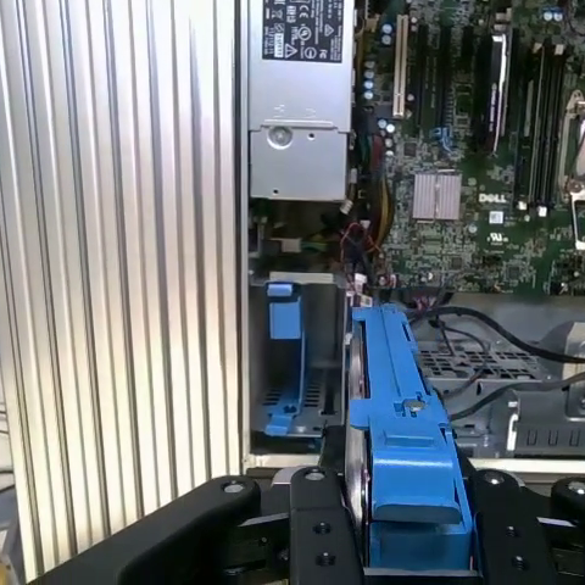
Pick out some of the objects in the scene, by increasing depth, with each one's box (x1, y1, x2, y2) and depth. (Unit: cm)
1. blue plastic drive bracket: [350, 306, 473, 570]; 9.1 cm
2. blue plastic drive bracket: [264, 282, 306, 436]; 42.7 cm

